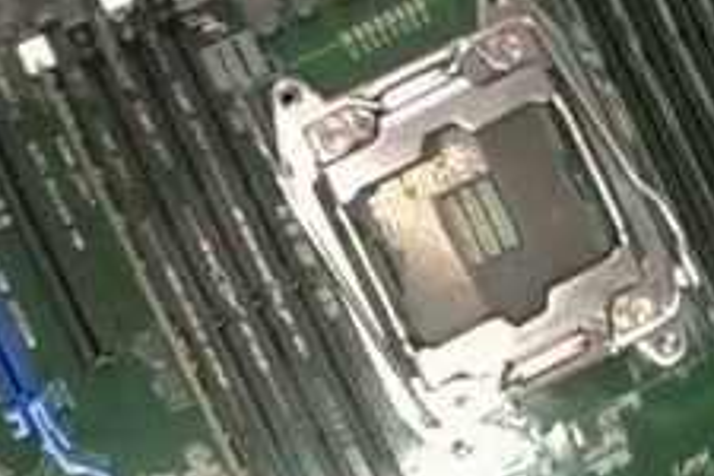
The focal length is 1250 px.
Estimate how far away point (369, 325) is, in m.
0.301
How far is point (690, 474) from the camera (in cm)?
30.7
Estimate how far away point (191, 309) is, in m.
0.304
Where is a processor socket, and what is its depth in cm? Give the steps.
Location: (502, 249)
Edge pixels: (412, 64), (558, 374)
Size in pixels = √((558 − 412)² + (374 − 64)²) = 343 px
True size ≈ 8.3 cm
Distance = focal length × true size ÷ size in pixels = 1250 × 8.3 ÷ 343 = 30.2 cm
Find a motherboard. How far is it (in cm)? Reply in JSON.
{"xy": [293, 122], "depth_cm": 30.4}
